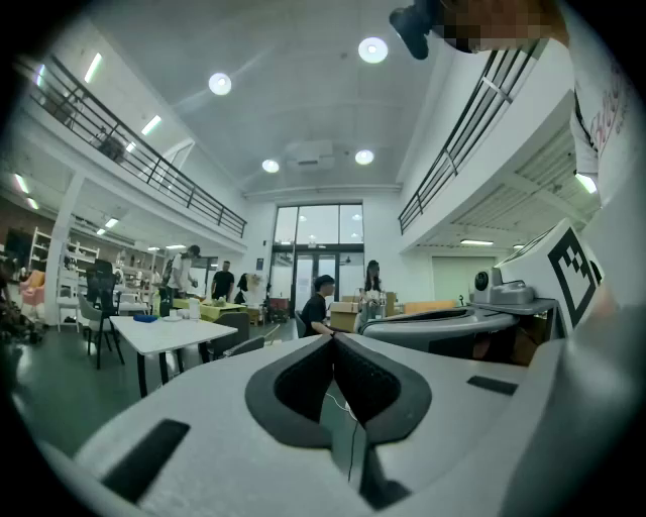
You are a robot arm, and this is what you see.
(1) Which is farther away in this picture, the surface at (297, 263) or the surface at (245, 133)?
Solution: surface at (297, 263)
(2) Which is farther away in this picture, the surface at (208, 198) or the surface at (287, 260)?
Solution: surface at (287, 260)
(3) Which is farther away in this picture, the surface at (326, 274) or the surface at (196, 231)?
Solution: surface at (326, 274)
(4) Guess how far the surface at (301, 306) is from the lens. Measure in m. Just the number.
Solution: 5.13
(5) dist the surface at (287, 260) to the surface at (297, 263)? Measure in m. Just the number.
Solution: 0.40
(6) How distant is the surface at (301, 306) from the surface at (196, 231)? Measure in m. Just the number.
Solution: 3.96
